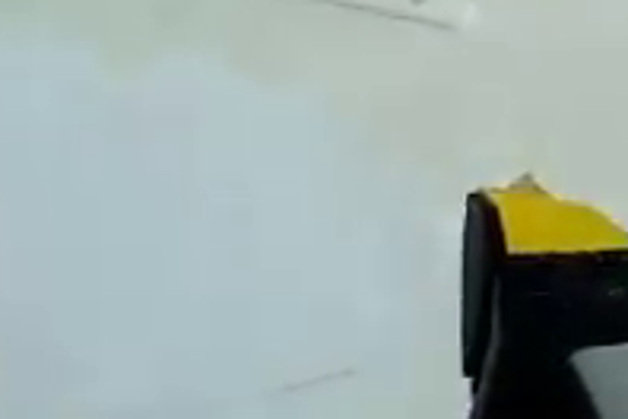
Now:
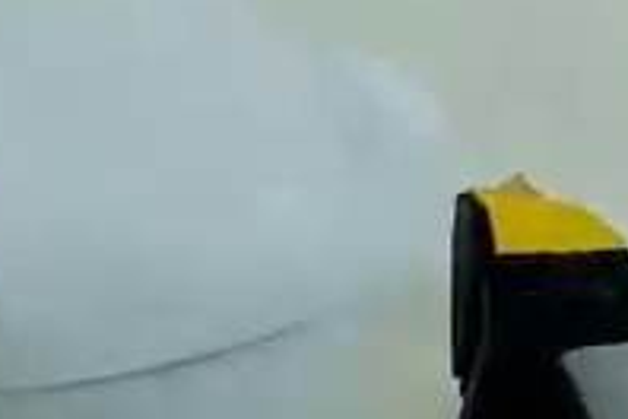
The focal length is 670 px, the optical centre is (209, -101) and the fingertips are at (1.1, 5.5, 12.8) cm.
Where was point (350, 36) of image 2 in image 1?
[400, 167]
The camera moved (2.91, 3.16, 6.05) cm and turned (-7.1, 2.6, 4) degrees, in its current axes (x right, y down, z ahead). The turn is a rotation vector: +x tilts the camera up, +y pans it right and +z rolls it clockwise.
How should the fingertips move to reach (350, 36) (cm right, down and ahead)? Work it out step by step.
In image 1: (400, 167)
Lens distortion: too large to triangulate
Depth ≈ 21.1 cm
Right of the camera ≈ 4.6 cm
Down from the camera ≈ 4.5 cm
Offset = (right, down, depth) - fingertips = (4.6, 4.5, 21.1) - (1.1, 5.5, 12.8) = (3.5, -1.0, 8.3) cm
Between the fingers? no
